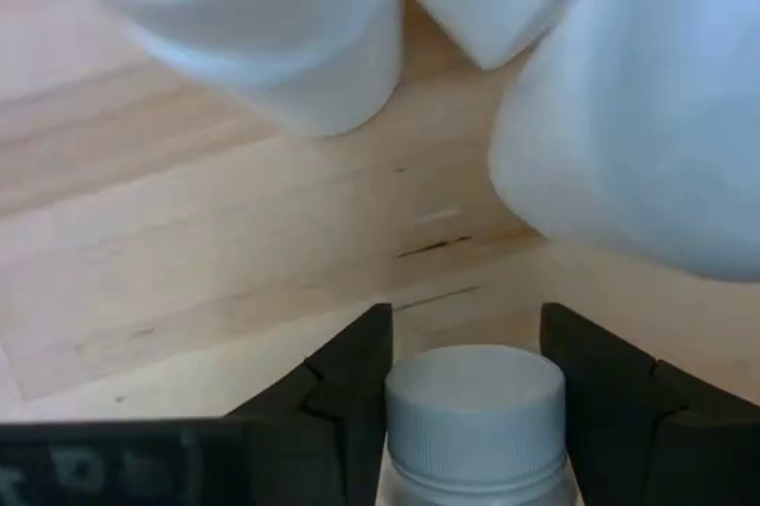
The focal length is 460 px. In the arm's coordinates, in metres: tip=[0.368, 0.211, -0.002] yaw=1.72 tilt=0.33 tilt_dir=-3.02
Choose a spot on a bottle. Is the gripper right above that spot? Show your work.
Bottle: at (476, 408)
Going straight down, the gripper lands at: (475, 330)
Offset right in the picture ≈ -0.003 m
Offset up in the picture ≈ -0.006 m
Picture right, in the arm's axes = (cos(yaw), sin(yaw)) = (cos(1.72), sin(1.72)) = (-0.149, 0.989)
Picture up, in the arm's axes = (-sin(yaw), cos(yaw)) = (-0.989, -0.149)
Move = offset right × picture right + offset up × picture up = -0.003 × (-0.149, 0.989) + (-0.006) × (-0.989, -0.149) = (0.006, -0.002) m
Goal = tip + move = (0.368, 0.211) + (0.006, -0.002) = (0.374, 0.209) m
Distance to move = √(0.006² + (-0.002)²) = 0.006 m
Lined up (within 0.02 m)? 0.006 < 0.02, so yes
